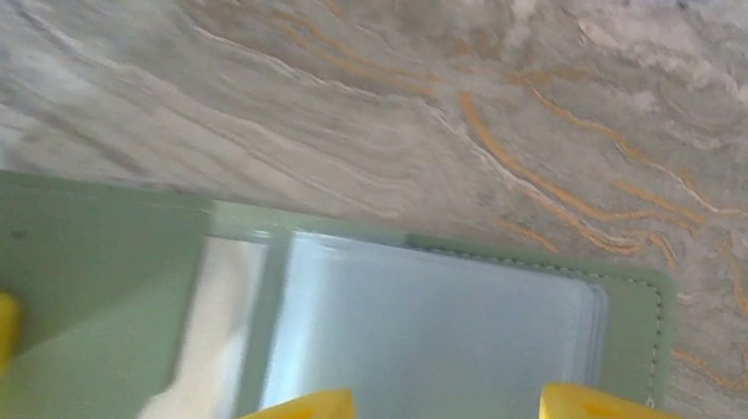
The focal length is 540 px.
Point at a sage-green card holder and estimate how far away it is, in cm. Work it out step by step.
Pixel: (183, 314)
Endpoints: (16, 353), (667, 361)
Apparent span = sqrt((667 - 16)^2 + (361 - 353)^2) = 651 px
True span: about 14.3 cm
Depth = focal length * true span / apparent span = 540 * 14.3 / 651 = 11.9 cm
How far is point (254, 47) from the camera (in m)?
0.13
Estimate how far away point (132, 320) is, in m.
0.12
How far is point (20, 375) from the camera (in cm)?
11.8
